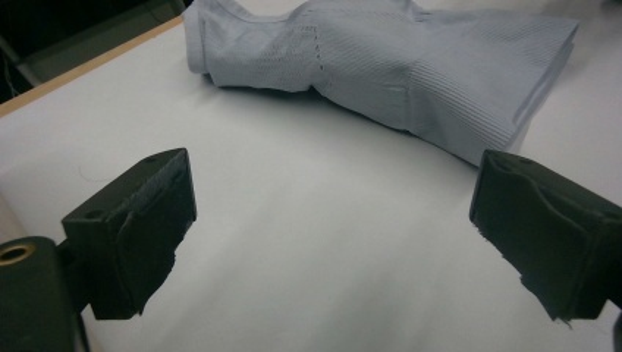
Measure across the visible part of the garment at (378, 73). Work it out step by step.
Physical size: about 26.4 cm
Opposite edges: (188, 49), (544, 94)
Size in the image = sqrt((544 - 188)^2 + (94 - 49)^2) = 359 px
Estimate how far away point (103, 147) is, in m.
0.247
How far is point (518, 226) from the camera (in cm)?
7.8
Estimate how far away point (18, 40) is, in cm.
125.2
